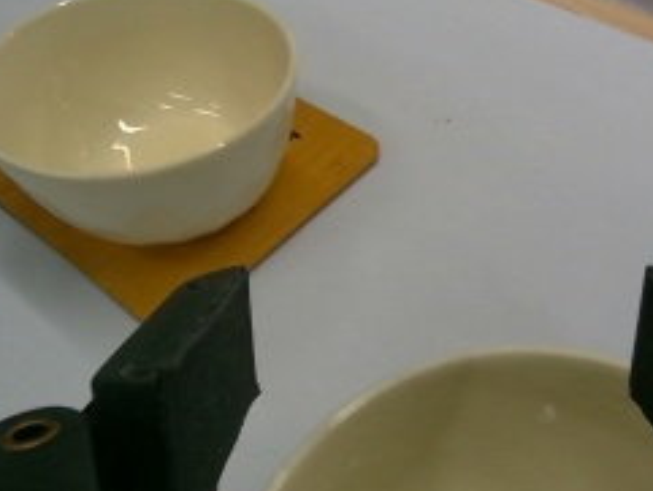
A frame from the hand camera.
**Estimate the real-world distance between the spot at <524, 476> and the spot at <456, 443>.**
Around 25 mm

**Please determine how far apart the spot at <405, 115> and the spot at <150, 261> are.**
Around 150 mm

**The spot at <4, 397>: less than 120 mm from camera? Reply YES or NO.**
NO

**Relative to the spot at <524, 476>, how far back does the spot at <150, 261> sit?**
Around 77 mm

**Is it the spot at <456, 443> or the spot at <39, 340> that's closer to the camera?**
The spot at <456, 443>

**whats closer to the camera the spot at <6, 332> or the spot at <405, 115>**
The spot at <6, 332>

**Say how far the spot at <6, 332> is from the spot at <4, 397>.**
Around 28 mm

